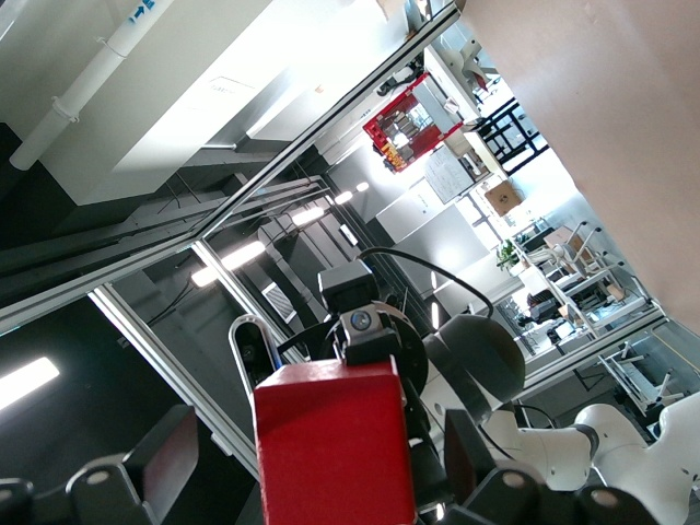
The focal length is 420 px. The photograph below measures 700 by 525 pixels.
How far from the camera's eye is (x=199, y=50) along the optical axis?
8.699 ft

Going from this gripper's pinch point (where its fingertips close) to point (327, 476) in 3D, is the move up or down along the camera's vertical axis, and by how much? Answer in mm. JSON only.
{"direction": "down", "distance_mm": 24}

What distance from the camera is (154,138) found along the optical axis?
2996 mm

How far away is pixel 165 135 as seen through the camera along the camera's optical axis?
3054 mm

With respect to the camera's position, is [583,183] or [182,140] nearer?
[583,183]

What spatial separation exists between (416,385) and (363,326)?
82 mm

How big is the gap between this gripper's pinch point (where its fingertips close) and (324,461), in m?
0.018

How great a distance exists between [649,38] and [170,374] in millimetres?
1195

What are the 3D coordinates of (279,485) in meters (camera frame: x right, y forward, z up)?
(-0.029, 0.167, -0.088)

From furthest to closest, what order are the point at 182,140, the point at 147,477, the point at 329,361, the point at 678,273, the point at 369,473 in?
the point at 182,140
the point at 678,273
the point at 329,361
the point at 369,473
the point at 147,477

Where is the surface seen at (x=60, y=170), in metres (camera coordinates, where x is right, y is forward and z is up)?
(-2.074, 2.976, 0.669)

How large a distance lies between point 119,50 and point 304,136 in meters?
1.818

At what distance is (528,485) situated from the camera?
0.336 feet

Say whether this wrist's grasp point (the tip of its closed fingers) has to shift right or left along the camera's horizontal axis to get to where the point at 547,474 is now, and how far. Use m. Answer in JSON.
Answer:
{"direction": "right", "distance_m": 0.340}

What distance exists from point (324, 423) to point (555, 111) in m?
1.109

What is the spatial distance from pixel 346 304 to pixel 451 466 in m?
0.124

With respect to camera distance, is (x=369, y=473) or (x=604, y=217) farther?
(x=604, y=217)

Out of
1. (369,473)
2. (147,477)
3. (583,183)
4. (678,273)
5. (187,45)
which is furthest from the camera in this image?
(187,45)

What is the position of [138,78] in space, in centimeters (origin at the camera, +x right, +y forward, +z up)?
(-139.7, 273.2, 121.2)

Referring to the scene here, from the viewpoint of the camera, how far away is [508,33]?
3.224 ft

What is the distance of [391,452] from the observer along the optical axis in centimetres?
16.4

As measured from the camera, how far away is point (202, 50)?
2650 mm

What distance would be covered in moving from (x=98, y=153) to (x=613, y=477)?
130.43 inches

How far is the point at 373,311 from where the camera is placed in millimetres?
219

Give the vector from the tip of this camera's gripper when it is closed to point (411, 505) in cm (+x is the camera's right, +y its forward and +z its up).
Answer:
(3.4, 0.0, -3.4)

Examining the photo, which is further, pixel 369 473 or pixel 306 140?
pixel 306 140

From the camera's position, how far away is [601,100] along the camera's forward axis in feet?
2.532
